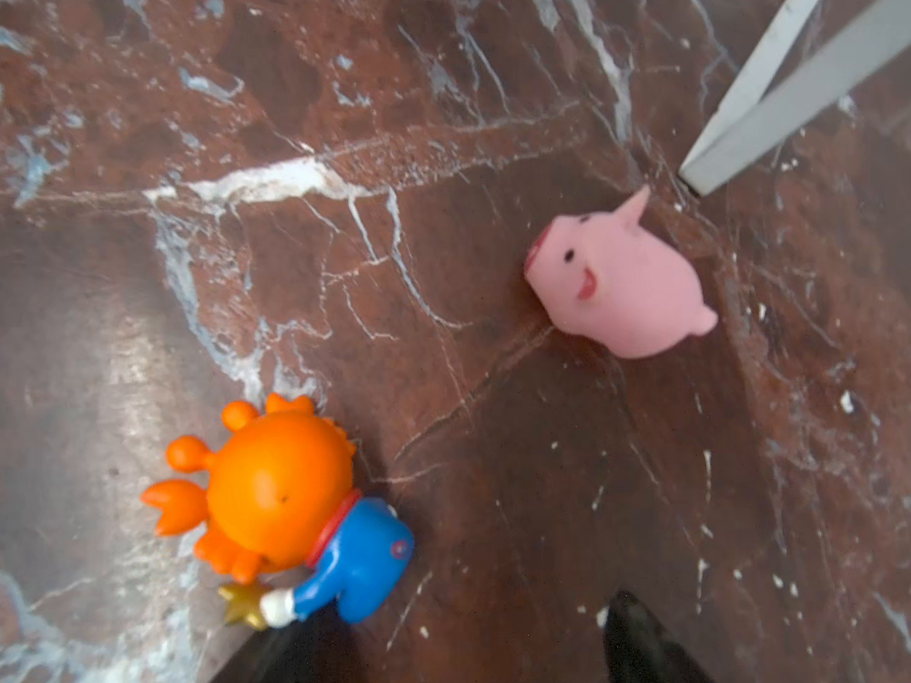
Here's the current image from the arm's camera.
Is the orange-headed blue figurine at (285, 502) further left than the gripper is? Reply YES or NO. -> YES.
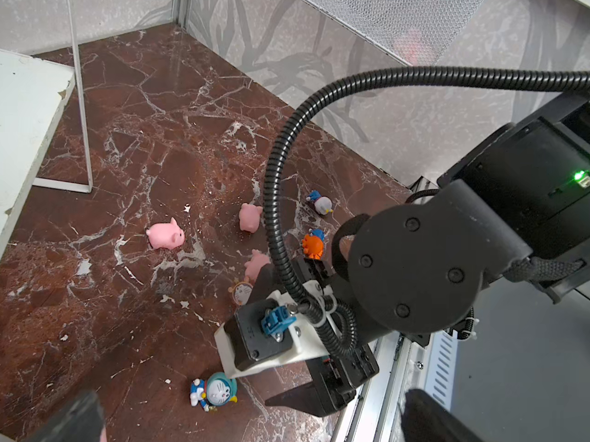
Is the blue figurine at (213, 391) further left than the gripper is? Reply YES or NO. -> YES.
